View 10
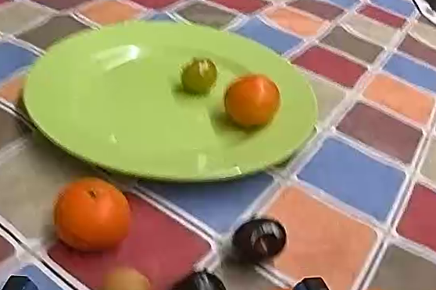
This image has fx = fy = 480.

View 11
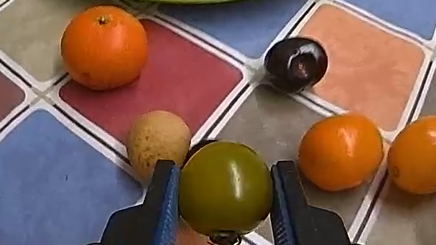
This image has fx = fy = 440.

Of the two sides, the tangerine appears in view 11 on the left.
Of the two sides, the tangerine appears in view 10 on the left.
